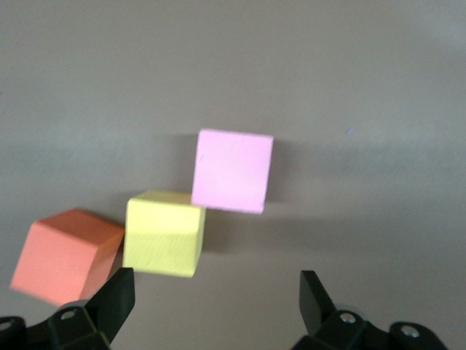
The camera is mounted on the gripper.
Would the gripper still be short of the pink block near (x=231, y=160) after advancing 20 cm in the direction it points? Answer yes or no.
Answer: No.
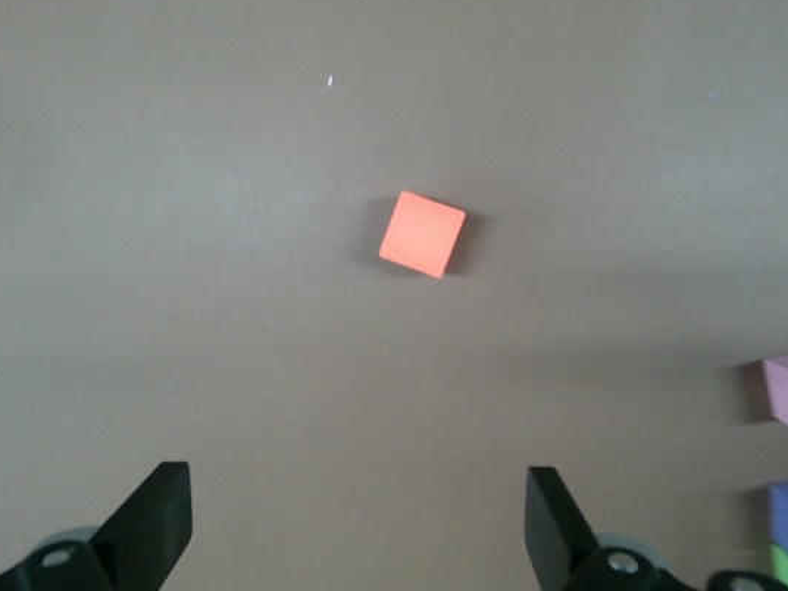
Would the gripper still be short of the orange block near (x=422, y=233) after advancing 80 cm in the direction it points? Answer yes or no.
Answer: No.
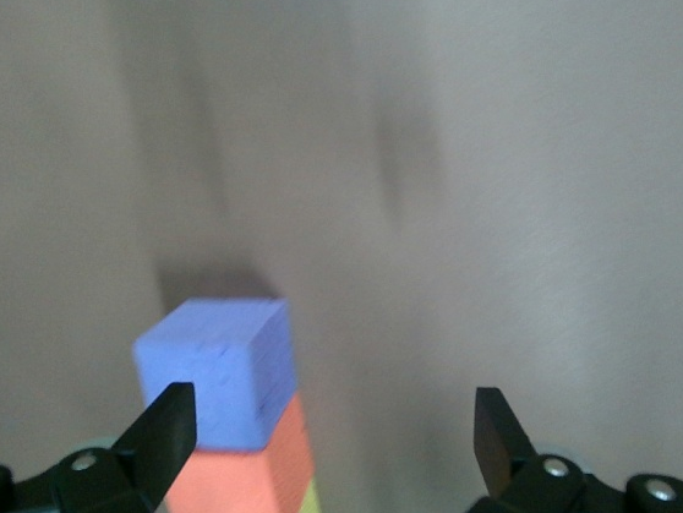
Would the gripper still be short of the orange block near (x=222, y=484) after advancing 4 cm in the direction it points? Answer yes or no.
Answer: Yes.
